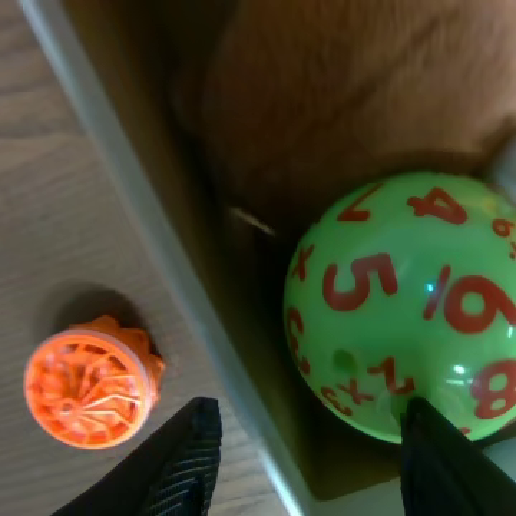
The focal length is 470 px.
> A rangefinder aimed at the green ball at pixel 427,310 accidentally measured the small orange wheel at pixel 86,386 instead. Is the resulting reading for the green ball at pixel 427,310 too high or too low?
too high
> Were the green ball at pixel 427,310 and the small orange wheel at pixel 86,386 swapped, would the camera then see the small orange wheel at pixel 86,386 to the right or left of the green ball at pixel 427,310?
right
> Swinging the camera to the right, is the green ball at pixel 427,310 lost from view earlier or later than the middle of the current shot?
later
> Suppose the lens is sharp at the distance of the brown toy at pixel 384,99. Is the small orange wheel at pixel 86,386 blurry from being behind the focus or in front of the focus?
behind the focus
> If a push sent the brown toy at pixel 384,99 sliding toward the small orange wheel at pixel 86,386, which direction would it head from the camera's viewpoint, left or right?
left
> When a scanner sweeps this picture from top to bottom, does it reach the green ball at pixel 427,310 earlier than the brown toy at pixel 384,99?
no
